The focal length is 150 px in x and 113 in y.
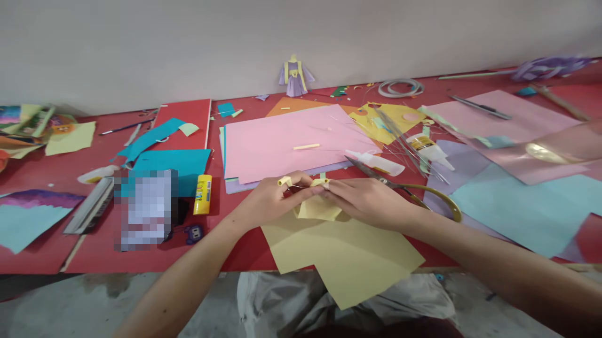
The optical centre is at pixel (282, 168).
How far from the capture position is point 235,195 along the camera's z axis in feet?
0.936

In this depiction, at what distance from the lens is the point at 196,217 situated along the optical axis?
0.894ft

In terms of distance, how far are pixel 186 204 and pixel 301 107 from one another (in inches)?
15.82

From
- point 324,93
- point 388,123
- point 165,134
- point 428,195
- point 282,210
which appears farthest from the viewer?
point 324,93

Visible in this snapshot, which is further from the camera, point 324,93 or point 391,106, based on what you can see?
point 324,93

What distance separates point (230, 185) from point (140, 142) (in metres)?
0.296

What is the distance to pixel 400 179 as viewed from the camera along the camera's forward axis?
0.870 ft

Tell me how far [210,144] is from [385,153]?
0.394 metres

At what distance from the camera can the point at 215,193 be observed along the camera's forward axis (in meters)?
0.296

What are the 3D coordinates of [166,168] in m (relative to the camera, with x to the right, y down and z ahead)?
(-0.258, 0.001, 0.327)

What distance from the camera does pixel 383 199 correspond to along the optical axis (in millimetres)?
172

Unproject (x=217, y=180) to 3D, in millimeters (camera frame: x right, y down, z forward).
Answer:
(-137, 35, 310)

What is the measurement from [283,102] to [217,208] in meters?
0.393

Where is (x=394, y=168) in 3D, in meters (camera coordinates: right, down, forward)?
(0.195, 0.002, 0.256)

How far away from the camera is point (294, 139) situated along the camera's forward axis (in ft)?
1.086

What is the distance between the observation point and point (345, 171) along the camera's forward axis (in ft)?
0.939

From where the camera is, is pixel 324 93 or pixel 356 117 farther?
pixel 324 93

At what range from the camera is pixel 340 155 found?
0.975 feet

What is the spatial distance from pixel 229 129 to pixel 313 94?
0.893 feet

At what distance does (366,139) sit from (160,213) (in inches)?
17.32

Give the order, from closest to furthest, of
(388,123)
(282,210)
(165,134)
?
(282,210)
(388,123)
(165,134)

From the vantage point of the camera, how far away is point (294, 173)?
20.1cm

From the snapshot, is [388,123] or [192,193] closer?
[192,193]
